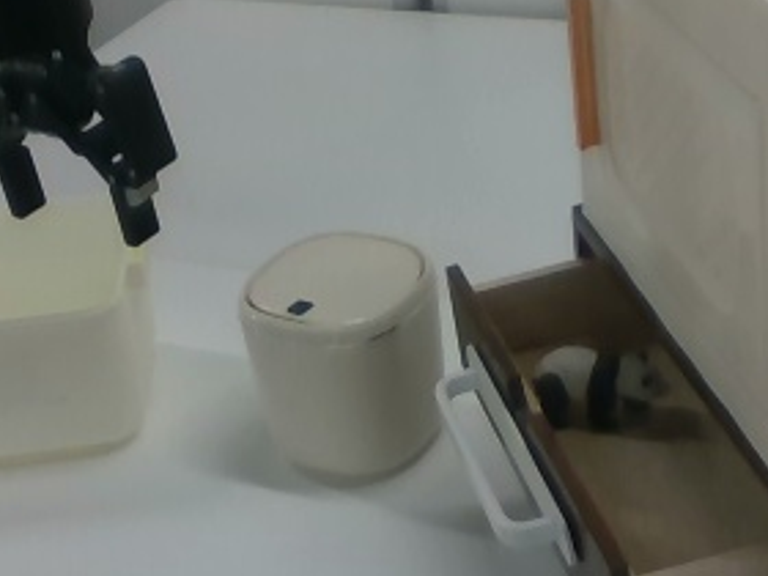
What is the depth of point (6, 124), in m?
0.907
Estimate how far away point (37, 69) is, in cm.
85.5
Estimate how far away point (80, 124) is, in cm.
87.1
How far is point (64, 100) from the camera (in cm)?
85.5
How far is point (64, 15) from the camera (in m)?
0.832
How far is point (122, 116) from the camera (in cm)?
83.3
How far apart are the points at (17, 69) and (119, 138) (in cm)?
7.2
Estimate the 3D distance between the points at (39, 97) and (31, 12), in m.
0.049
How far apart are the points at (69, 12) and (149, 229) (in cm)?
12.0
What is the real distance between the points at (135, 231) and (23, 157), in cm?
9.7
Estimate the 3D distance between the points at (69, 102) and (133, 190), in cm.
5.5
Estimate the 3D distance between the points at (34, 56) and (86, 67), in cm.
3.0
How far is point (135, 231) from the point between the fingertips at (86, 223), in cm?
5.0
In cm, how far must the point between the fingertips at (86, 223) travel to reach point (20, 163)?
5.3
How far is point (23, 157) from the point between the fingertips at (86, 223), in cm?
5.4
